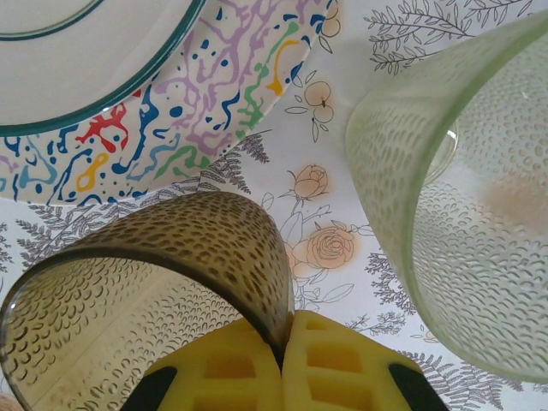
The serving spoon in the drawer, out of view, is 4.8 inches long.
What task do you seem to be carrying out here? Picking up or placing tableware
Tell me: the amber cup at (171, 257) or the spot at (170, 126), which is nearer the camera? The amber cup at (171, 257).
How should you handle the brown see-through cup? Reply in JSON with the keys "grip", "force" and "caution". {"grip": "pinch the wall at the rim", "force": "gentle", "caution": "avoid knocking it against the other tableware"}
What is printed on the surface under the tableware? Flowers and leafy sprigs
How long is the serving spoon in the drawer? The serving spoon in the drawer is 4.8 inches long.
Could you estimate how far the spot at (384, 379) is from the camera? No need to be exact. Looks like 6 centimeters.
